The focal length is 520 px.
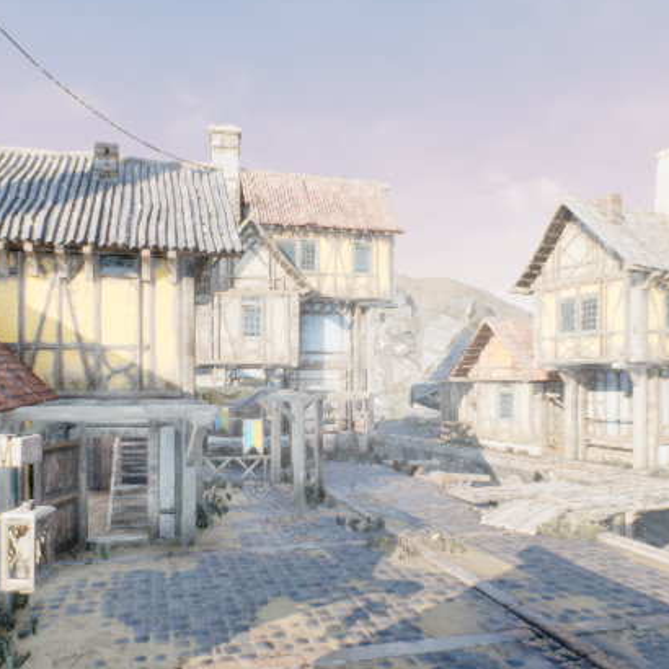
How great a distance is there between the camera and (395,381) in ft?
186

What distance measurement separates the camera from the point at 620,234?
20.3 metres

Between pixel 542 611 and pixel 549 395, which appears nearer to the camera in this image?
pixel 542 611

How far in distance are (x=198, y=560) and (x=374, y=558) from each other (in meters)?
3.27

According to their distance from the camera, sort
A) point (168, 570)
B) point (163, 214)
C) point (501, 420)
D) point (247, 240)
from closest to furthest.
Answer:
point (168, 570) → point (163, 214) → point (247, 240) → point (501, 420)

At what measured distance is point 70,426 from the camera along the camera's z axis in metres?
9.48

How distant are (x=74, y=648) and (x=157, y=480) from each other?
429cm

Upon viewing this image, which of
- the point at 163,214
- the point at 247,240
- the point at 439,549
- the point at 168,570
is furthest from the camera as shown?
the point at 247,240

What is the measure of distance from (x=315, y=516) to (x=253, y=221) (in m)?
12.9

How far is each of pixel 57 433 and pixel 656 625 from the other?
10.1 meters

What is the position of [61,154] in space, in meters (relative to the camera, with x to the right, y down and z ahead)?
(-6.77, -4.40, 12.53)

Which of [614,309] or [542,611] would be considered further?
[614,309]

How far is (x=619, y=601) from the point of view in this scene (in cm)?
813

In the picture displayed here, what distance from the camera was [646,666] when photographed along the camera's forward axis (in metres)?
6.29

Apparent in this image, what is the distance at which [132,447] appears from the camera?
15042 mm

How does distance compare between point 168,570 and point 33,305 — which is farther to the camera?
point 33,305

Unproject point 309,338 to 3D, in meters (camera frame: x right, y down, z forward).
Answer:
(-1.26, 0.28, 23.35)

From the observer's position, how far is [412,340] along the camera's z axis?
2353 inches

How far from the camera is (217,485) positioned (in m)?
15.4

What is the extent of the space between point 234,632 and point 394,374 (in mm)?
51252

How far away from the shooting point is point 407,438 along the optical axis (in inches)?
1165

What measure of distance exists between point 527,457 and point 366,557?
1490 centimetres

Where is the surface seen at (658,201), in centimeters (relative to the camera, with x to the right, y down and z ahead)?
(1261, -509, 2324)
